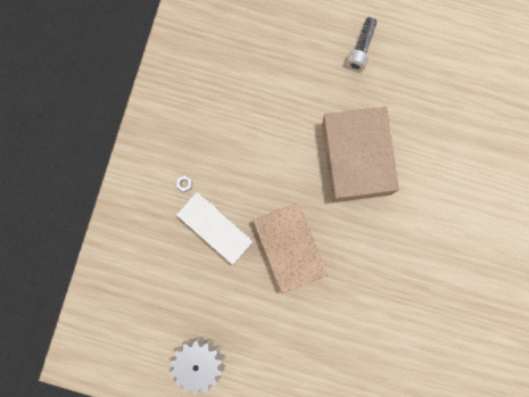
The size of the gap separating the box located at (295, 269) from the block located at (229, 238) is 7 mm.
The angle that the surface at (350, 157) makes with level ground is 0°.
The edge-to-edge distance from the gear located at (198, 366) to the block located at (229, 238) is 72 mm.
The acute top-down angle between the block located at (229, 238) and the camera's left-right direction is 42°.
